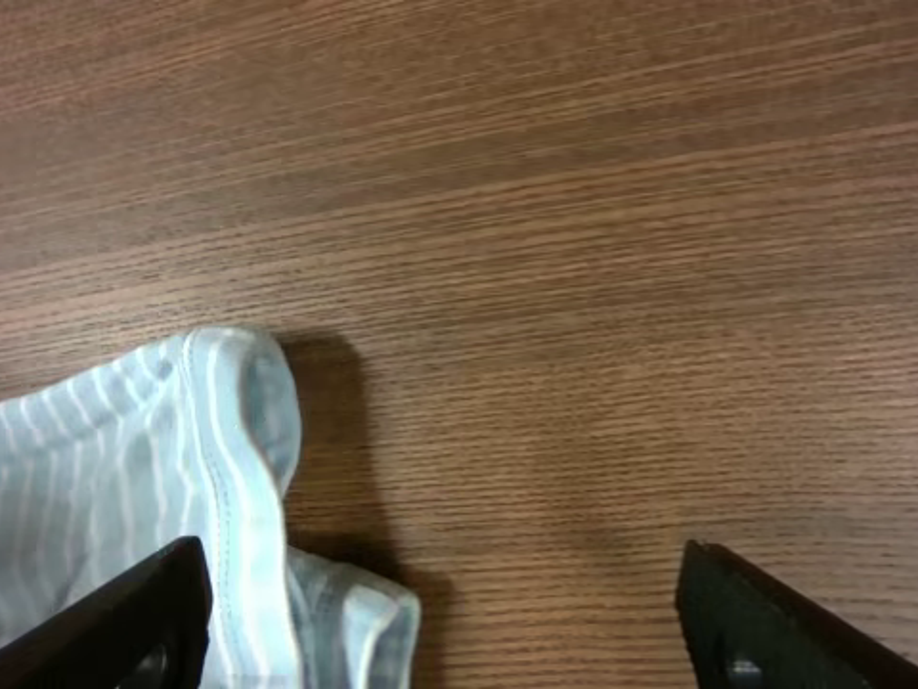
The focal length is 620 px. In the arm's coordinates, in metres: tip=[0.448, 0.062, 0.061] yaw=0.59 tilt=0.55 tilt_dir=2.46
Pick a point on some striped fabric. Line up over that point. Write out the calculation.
Striped fabric: at (134, 458)
Spot straight below the gripper: (506, 501)
Gap right in the picture ≈ -0.111 m
Gap up in the picture ≈ 0.008 m
Picture right, in the arm's axes = (cos(yaw), sin(yaw)) = (cos(0.59), sin(0.59)) = (0.831, 0.556)
Picture up, in the arm's axes = (-sin(yaw), cos(yaw)) = (-0.556, 0.831)
Move = gap right · picture right + gap up · picture up = -0.111 · (0.831, 0.556) + 0.008 · (-0.556, 0.831) = (-0.097, -0.055) m
Goal = tip + move = (0.448, 0.062) + (-0.097, -0.055) = (0.351, 0.007) m
Distance to move = √((-0.097)² + (-0.055)²) = 0.112 m
Lined up already (within 0.02 m)? 0.112 ≥ 0.02, so no
